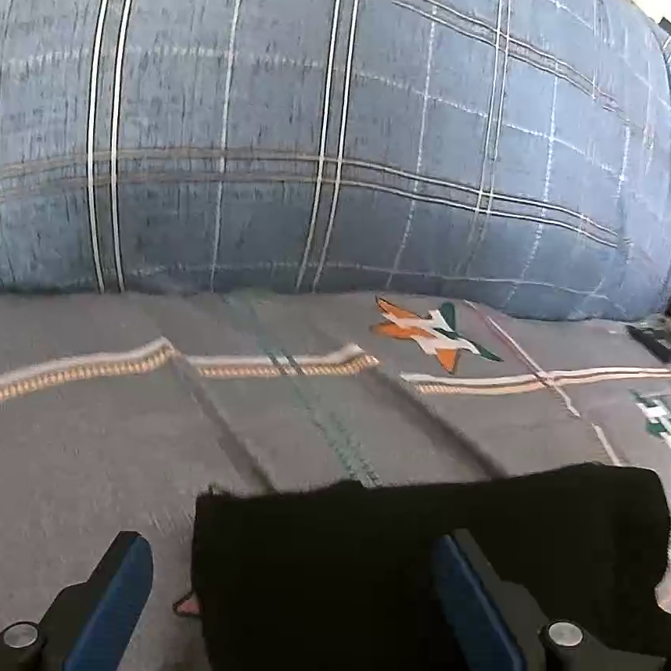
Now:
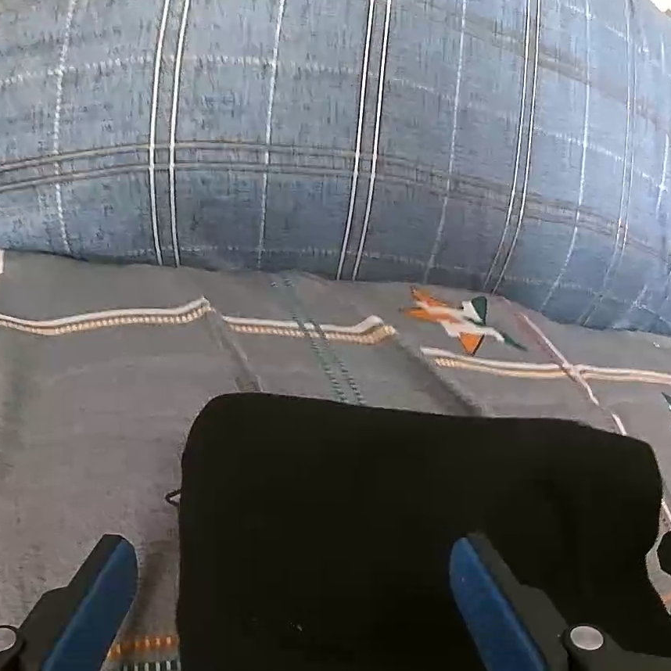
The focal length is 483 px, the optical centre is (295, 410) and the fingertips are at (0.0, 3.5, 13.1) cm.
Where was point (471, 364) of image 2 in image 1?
[453, 386]
